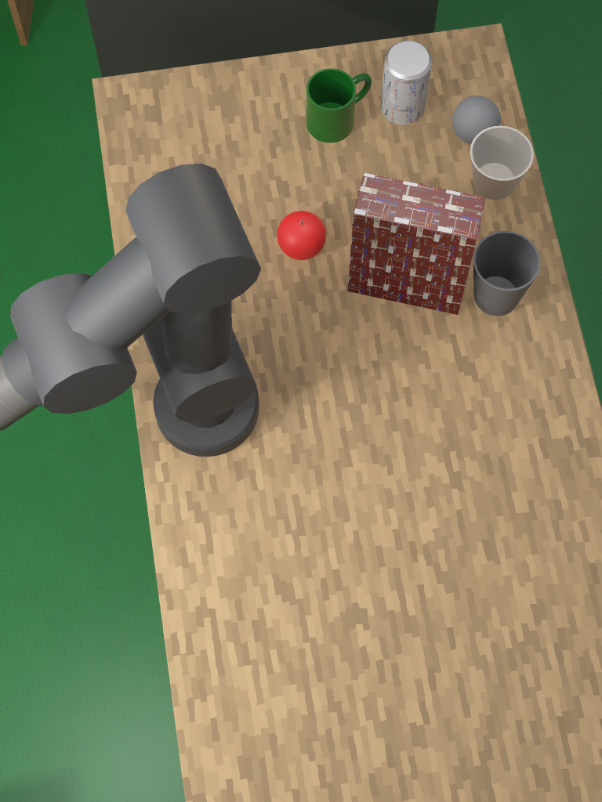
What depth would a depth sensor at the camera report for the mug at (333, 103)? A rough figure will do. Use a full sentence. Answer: The distance from the camera to the mug at (333, 103) comes out to 2.1m.
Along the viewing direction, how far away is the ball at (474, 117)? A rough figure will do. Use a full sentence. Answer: By my estimate, the ball at (474, 117) is 2.0m from the camera.
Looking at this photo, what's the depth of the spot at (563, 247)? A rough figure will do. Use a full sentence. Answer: The spot at (563, 247) has a depth from the camera of 2.8m.
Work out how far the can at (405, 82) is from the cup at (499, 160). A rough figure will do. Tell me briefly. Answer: Straight-line distance, the can at (405, 82) to the cup at (499, 160): 0.2m.
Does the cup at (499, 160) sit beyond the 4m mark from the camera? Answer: no
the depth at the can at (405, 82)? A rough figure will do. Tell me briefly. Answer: The camera is separated from the can at (405, 82) by 2.0m.
